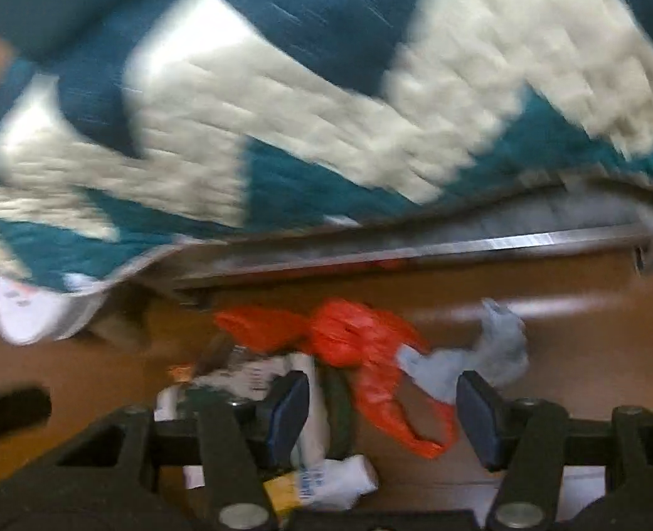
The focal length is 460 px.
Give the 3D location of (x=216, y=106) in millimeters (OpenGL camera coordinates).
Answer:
(-59, 83, -231)

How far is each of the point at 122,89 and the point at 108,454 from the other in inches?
8.26

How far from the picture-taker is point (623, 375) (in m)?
0.398

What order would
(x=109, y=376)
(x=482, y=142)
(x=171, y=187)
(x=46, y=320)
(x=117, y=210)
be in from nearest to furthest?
(x=482, y=142) < (x=171, y=187) < (x=117, y=210) < (x=46, y=320) < (x=109, y=376)

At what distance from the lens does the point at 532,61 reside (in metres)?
0.184

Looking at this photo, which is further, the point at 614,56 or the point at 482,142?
the point at 482,142

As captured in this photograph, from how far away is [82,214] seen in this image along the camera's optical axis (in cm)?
36.8

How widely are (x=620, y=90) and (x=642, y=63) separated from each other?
2.2 cm

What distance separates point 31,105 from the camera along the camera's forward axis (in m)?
0.273

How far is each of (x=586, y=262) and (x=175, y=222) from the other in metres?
0.411

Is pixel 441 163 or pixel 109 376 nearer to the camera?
pixel 441 163

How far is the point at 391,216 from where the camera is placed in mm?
333

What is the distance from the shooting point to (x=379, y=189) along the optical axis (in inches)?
11.42

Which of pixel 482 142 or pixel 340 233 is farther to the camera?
pixel 340 233

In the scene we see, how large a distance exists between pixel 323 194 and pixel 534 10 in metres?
0.174

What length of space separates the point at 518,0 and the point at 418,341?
14.33 inches

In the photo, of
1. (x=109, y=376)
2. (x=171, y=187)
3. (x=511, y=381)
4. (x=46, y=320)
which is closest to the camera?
(x=171, y=187)

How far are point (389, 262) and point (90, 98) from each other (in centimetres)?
30.5

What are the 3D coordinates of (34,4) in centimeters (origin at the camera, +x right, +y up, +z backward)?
(-20.2, 17.2, -23.1)

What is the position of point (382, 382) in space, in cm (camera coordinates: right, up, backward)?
(5.7, -12.2, -47.4)

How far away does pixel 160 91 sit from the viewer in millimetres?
225

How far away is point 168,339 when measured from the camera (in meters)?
0.639

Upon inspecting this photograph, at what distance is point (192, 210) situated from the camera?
32.7 centimetres
